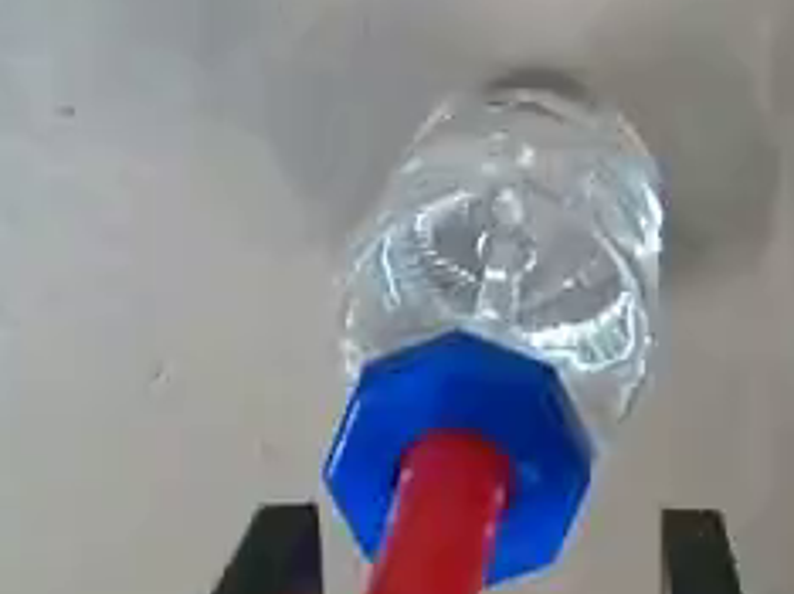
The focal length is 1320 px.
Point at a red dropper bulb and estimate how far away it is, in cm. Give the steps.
Position in the image: (452, 476)
Edges: (381, 548), (482, 576)
Span in pixels = sqrt((482 - 381)**2 + (576 - 548)**2) = 105 px
Actual span ~ 1.3 cm
Depth = focal length * actual span / span in pixels = 1320 * 1.3 / 105 = 16.3 cm
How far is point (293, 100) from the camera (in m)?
0.274
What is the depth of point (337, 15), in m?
0.269
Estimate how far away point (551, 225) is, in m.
0.218
